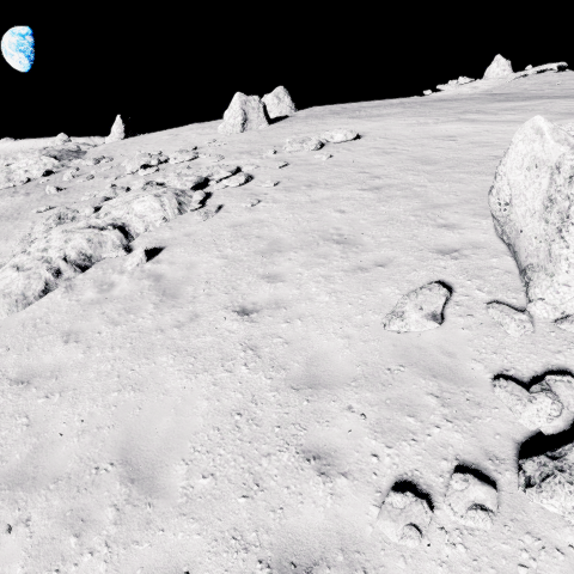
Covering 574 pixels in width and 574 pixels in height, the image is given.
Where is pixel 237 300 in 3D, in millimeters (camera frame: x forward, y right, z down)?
(7758, -996, 258)

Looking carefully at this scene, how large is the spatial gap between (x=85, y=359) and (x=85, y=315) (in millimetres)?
1593

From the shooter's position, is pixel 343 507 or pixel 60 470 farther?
pixel 60 470

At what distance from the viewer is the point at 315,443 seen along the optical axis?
4.92 metres

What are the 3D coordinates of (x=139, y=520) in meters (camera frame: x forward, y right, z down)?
(4.59, -1.71, 2.69)

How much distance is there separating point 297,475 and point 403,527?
129 cm

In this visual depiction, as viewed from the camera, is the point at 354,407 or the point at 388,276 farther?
the point at 388,276

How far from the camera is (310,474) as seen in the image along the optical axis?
4.62 metres

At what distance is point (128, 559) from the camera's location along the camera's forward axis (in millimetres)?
4280

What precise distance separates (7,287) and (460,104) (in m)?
23.5

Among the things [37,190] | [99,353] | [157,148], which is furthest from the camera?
[157,148]

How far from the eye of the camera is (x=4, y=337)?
8.27 m

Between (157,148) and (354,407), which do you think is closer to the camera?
(354,407)

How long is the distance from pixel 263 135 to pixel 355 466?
20507 mm

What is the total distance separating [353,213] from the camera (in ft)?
33.3

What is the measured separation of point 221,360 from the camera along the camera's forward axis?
6.45m

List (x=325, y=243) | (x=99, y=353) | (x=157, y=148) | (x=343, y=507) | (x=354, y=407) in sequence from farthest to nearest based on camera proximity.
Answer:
(x=157, y=148) → (x=325, y=243) → (x=99, y=353) → (x=354, y=407) → (x=343, y=507)

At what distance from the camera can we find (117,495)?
4891 mm

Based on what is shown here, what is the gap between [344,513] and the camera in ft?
13.8

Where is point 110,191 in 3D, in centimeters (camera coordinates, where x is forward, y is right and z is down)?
(1552, -715, -390)

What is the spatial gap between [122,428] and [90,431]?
0.52 meters

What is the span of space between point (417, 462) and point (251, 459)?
2.01m

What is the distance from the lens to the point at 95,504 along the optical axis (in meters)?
4.86
